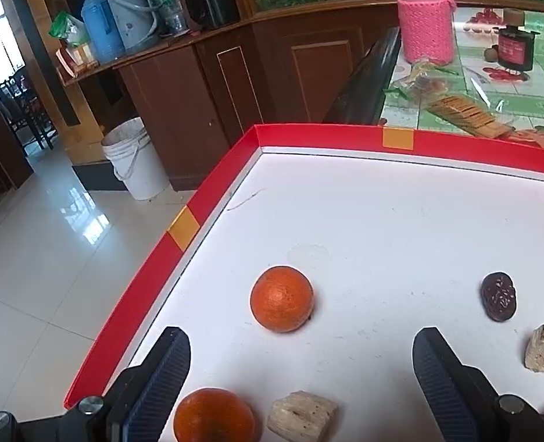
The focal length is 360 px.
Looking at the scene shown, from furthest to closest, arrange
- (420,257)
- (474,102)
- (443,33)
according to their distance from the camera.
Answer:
(443,33) → (474,102) → (420,257)

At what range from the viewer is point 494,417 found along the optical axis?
0.198 feet

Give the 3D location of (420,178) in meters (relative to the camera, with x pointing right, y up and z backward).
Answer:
(0.111, 0.033, -0.252)

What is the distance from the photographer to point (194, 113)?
1450mm

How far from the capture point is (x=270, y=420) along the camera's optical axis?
131mm

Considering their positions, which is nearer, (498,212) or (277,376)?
(277,376)

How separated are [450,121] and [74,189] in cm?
251.1

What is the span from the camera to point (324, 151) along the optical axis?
0.966 ft

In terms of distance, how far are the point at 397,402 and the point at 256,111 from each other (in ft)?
4.813

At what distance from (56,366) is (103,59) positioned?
1.324 meters

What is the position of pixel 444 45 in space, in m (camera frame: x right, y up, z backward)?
(0.236, 0.250, -0.417)

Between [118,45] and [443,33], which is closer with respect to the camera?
[443,33]

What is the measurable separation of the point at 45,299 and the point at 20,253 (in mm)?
670

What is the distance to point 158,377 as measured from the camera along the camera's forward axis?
87 mm

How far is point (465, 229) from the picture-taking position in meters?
0.207

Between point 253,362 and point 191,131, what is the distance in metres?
1.468

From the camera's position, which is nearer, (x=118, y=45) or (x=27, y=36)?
(x=118, y=45)

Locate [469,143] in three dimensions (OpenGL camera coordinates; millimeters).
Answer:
(149, 60, -239)

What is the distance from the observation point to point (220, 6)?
1.199m

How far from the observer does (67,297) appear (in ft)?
4.723

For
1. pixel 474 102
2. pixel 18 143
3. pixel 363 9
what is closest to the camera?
pixel 474 102

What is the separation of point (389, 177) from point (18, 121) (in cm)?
429.6

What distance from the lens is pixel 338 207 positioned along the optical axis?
0.807ft
